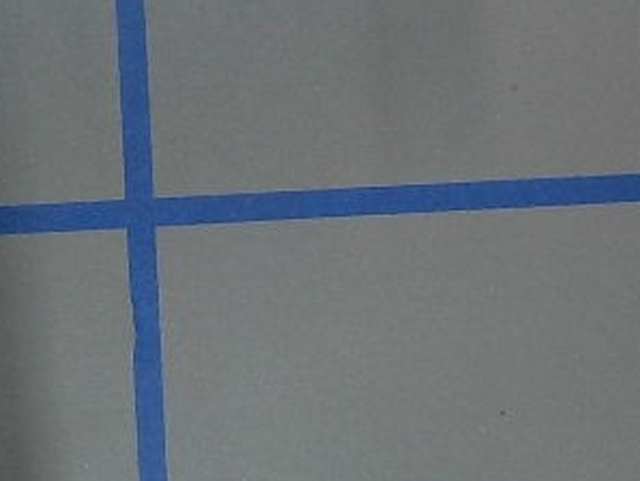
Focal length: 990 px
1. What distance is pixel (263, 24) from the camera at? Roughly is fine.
It's 34 centimeters away.
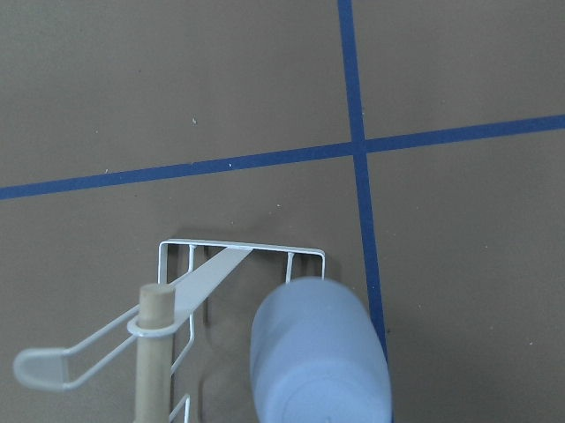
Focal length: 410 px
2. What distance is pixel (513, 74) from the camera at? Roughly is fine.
It's 29 centimeters away.
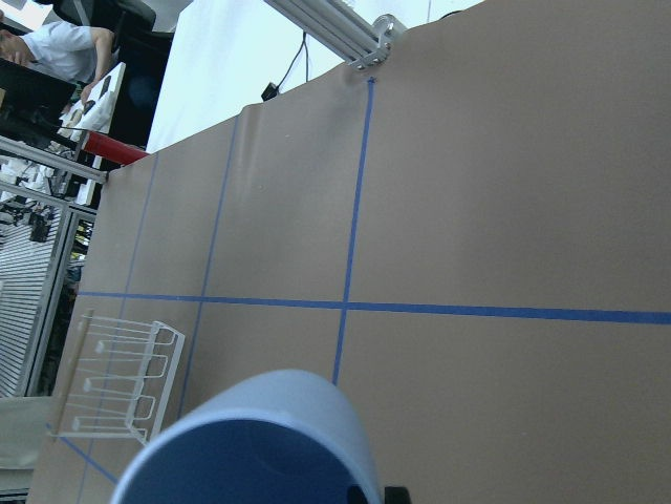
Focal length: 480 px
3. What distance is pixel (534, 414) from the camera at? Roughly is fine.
It's 45 centimeters away.
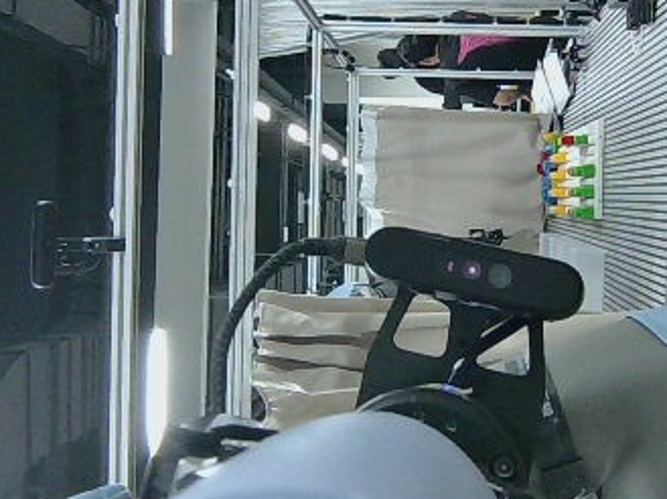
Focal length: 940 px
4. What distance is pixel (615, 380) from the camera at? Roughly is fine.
It's 46 centimeters away.
